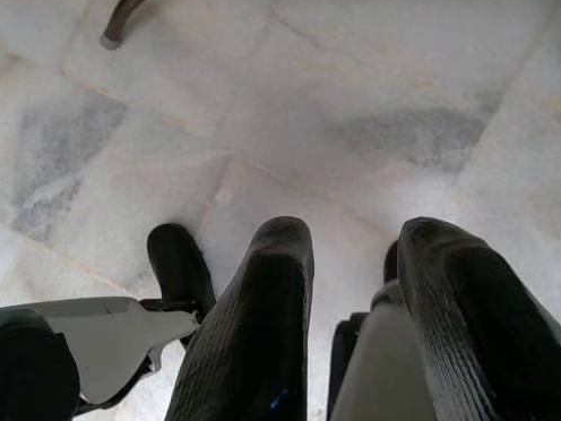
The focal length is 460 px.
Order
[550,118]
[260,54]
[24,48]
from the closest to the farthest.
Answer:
[550,118]
[260,54]
[24,48]

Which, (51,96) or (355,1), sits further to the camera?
(51,96)

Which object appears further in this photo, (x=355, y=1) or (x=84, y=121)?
(x=84, y=121)

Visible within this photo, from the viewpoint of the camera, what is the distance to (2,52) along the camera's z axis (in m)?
0.728

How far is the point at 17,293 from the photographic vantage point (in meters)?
0.721

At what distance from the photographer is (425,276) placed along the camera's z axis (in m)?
0.076

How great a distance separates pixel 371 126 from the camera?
607 mm

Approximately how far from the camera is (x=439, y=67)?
0.591 m

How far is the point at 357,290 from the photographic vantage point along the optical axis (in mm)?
611

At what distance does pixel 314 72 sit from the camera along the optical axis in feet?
2.045

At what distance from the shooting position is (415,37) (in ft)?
1.956

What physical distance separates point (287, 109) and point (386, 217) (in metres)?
0.200

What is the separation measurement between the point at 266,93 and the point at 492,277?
1.966ft

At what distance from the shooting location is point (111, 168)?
688 mm

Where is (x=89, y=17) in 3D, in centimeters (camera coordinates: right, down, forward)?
(-29.1, -29.5, 69.6)

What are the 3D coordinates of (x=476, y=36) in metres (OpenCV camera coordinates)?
(0.254, -0.225, 0.582)

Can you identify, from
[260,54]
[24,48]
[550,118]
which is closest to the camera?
[550,118]

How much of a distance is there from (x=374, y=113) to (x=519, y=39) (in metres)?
0.204

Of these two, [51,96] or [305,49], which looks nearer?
[305,49]

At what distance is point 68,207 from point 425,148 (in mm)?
530

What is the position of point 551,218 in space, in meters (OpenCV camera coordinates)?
(0.338, 0.011, 0.563)

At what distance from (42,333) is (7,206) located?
0.491m

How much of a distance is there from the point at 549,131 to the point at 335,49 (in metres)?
0.294
